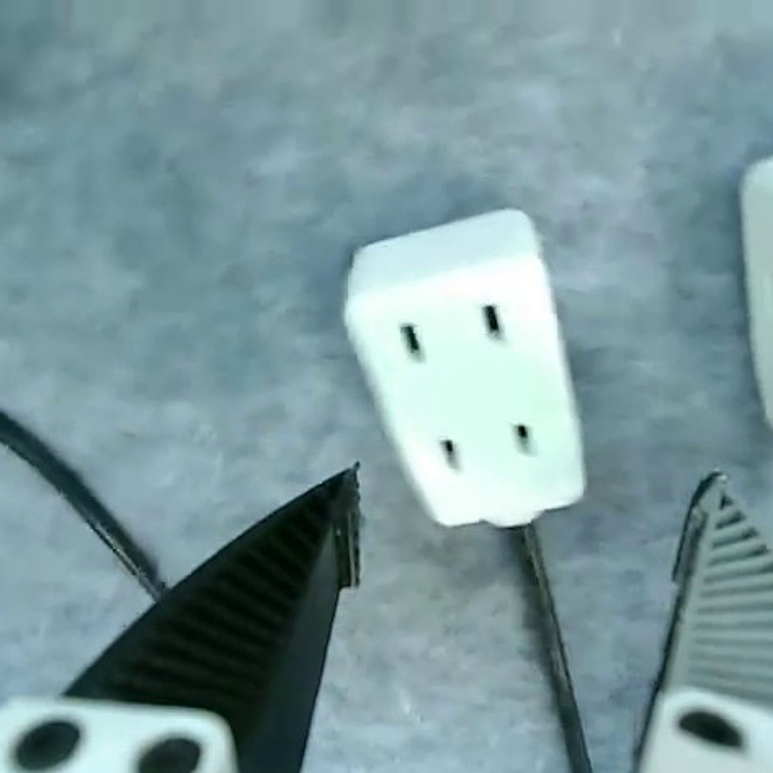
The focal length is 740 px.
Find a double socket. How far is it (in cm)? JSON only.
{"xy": [466, 368], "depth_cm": 11.6}
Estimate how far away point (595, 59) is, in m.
0.103
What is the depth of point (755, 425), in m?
0.133
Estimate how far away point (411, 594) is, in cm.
15.8
